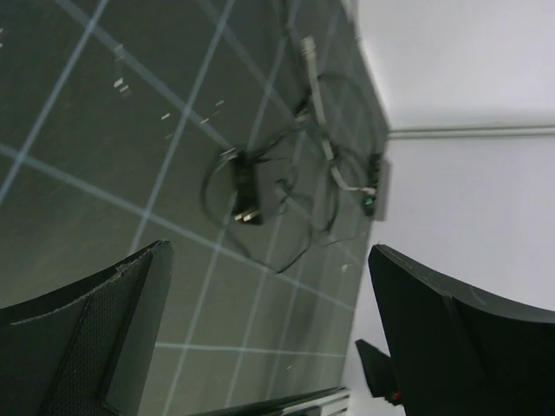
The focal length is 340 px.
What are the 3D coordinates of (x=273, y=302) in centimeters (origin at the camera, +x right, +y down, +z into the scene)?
(-0.7, 13.4, 49.2)

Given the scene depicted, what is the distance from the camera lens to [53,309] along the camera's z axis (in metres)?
0.08

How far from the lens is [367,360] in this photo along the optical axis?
1.719 feet

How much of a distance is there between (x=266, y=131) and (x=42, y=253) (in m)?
0.29

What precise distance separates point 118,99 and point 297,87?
29.1 cm

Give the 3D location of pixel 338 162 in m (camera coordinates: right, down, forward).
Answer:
(0.115, -0.090, 0.649)

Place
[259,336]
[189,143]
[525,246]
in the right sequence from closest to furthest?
1. [189,143]
2. [259,336]
3. [525,246]

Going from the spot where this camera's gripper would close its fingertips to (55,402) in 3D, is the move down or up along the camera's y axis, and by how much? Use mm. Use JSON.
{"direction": "down", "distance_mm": 23}

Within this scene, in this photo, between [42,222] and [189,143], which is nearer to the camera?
[42,222]

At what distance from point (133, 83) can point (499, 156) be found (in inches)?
36.02

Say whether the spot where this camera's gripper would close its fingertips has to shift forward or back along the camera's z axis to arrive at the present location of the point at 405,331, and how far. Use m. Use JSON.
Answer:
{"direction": "back", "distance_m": 0.038}

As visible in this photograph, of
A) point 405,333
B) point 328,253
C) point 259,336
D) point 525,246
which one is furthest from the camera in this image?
point 525,246

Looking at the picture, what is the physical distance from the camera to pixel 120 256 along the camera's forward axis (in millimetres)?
278

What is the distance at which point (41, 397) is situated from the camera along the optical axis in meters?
0.07

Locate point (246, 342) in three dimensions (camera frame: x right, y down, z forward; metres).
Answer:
(-0.041, 0.173, 0.443)

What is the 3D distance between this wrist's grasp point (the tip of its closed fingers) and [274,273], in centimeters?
34.6

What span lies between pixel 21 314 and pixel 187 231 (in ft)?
0.87

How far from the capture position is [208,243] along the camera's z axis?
0.37 meters

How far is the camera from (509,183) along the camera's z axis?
842 millimetres

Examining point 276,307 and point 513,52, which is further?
point 513,52

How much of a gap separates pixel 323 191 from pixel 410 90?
0.44 metres

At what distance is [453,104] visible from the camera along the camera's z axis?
0.86m

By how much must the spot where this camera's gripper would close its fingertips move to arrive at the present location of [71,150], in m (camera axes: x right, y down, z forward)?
(-0.143, -0.060, 0.089)

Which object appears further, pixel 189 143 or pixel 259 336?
pixel 259 336

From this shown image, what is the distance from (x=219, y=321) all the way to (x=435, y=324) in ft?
1.10

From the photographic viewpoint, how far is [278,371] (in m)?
0.52

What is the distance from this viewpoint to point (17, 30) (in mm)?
207
